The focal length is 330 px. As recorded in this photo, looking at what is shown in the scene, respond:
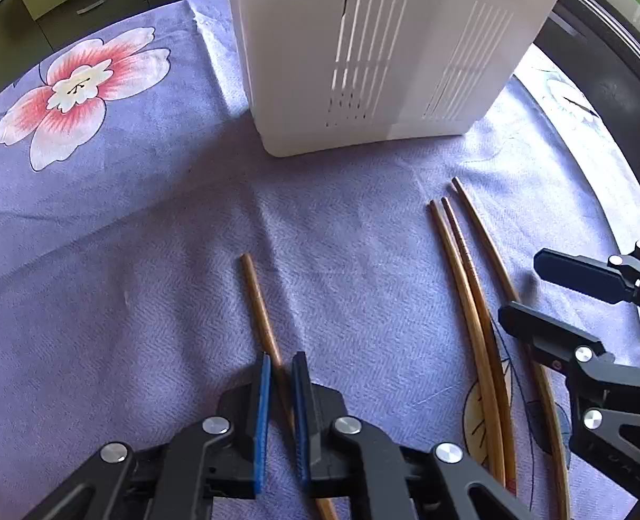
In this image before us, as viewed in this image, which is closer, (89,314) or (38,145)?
(89,314)

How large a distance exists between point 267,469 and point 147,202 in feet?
0.445

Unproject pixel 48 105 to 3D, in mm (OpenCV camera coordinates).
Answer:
(-208, -131, 168)

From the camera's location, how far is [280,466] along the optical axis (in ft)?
0.360

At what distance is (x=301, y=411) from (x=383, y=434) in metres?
0.028

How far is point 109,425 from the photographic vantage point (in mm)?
106

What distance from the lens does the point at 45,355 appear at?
111mm

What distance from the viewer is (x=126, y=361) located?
0.384 ft

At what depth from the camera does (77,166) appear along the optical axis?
0.489ft

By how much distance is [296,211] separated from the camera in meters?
0.149

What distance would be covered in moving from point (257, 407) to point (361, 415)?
54mm

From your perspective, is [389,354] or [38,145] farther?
[38,145]

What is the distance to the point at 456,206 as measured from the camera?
0.528 feet

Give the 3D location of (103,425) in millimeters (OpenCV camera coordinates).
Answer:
(-93, 72, 105)

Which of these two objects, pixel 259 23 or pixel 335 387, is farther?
pixel 335 387

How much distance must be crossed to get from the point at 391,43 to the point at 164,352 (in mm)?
154

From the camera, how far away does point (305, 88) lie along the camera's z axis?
0.116m

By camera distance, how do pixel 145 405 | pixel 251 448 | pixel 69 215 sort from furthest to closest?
1. pixel 69 215
2. pixel 145 405
3. pixel 251 448

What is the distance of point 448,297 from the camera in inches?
5.61

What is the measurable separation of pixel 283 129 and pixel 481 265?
115 mm

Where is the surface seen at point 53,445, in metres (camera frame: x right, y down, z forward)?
(-0.124, 0.087, 0.096)

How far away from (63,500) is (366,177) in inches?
6.64

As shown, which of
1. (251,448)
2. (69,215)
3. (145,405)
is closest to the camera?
(251,448)
